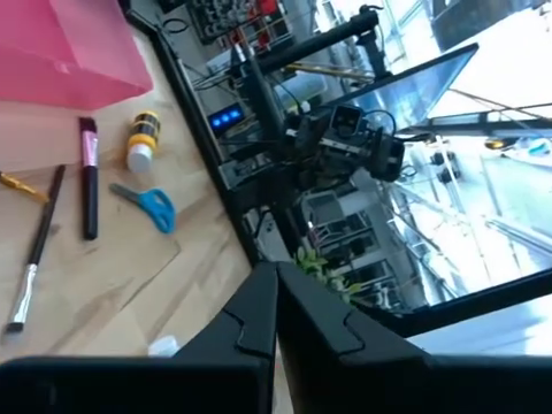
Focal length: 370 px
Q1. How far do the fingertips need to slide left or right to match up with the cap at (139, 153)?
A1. Left by 12.2 cm.

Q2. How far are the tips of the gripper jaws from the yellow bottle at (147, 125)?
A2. Around 38.0 cm.

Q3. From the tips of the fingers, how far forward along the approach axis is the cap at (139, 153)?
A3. Around 30.7 cm.

